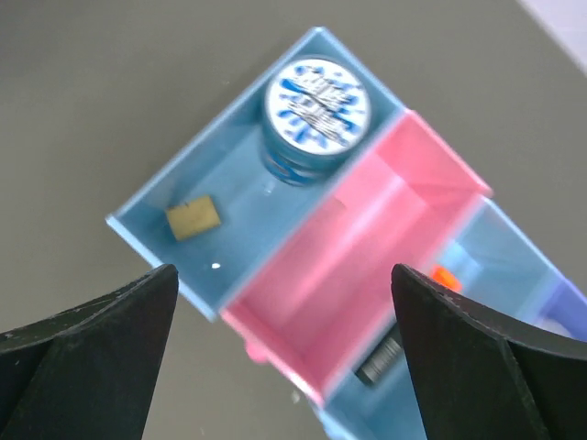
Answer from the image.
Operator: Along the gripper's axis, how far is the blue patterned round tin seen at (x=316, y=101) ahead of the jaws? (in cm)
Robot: 10.8 cm
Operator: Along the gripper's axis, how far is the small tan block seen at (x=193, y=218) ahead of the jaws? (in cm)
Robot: 8.1 cm
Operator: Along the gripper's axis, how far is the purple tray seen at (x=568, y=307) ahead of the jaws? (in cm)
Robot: 3.0 cm
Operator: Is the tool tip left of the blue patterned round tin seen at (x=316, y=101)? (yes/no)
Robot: yes
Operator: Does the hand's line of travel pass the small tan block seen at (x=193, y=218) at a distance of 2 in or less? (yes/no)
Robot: no
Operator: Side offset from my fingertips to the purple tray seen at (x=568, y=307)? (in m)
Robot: 0.191 m to the right
